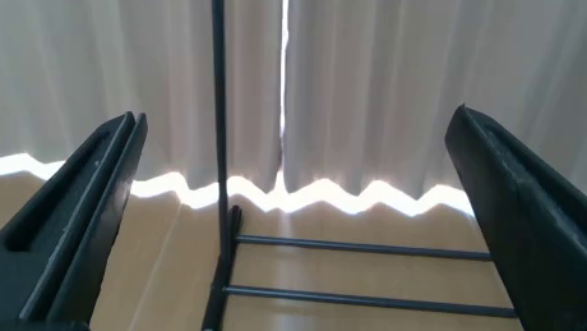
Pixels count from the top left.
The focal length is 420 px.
Prompt: What's the depth of the spot at pixel x=581, y=129 in this frame (centimetres)?
Response: about 113 cm

Prompt: What's the distance to the spot at pixel x=373, y=35 from the camera position (centimetres)?
Response: about 100 cm

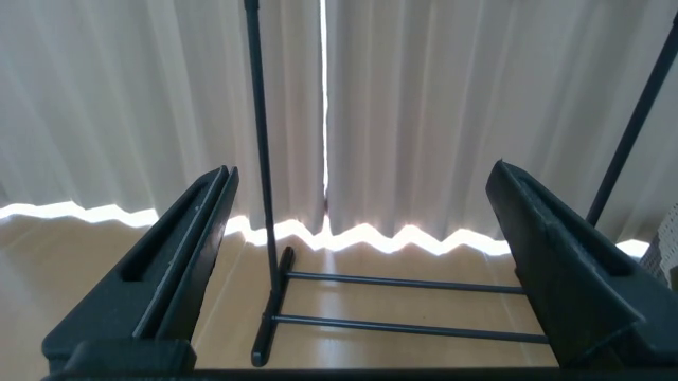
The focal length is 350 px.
Prompt: What's the depth of the spot at pixel x=424, y=222 in this frame (centimetres)?
Response: about 120 cm

Prompt: What's the distance to the spot at pixel x=492, y=276 from the camera position (centimetres)?
Response: about 108 cm

